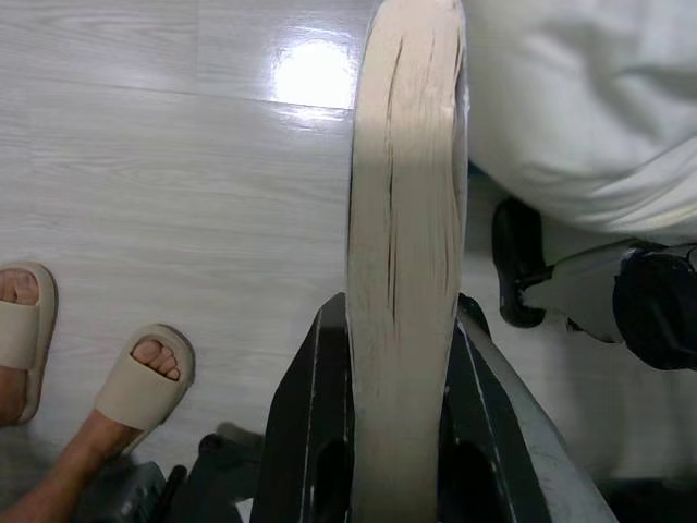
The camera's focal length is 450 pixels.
From where the picture was taken, pixel <161, 391> is about 62.7 centimeters away.
Taking depth into account, pixel <185, 141> and pixel <185, 433> are 42.4 centimeters apart.
The segment joining pixel <120, 196> and pixel <161, 391> has a length of 28.0 centimeters.
The estimated depth of pixel <120, 196> from the camera is 61.7 centimeters.
In this image, the depth of pixel <216, 269> is roughly 62.8 centimeters.
From the lens, pixel <86, 73> is about 61.0 centimeters away.
Pixel <185, 433> is at a depth of 65.4 centimeters.
